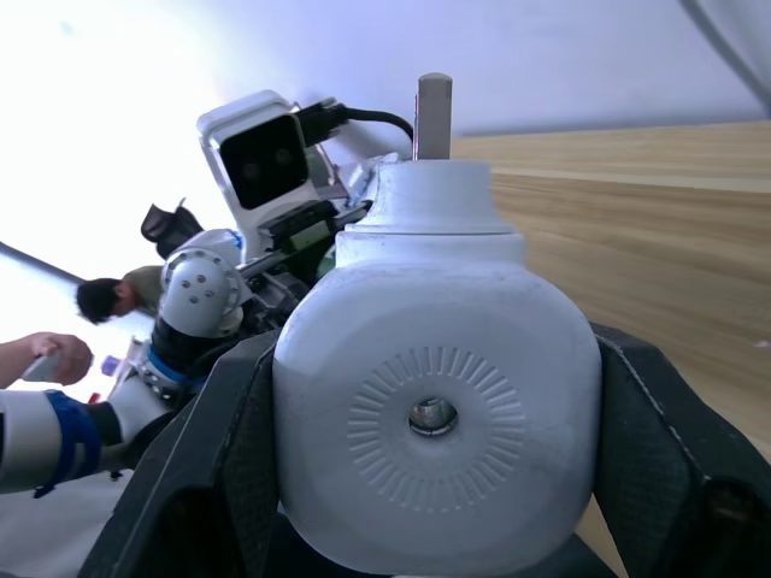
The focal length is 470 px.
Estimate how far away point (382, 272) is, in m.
0.079
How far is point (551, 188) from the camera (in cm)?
47.6
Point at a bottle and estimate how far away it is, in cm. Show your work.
Pixel: (437, 370)
Opposite edges: (274, 365), (599, 371)
Span in pixels = √((599 - 274)² + (371 - 365)²) = 325 px
Physical span ≈ 5.5 cm
Depth = focal length · physical span / span in pixels = 470 · 5.5 / 325 = 8.0 cm
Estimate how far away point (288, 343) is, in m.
0.079
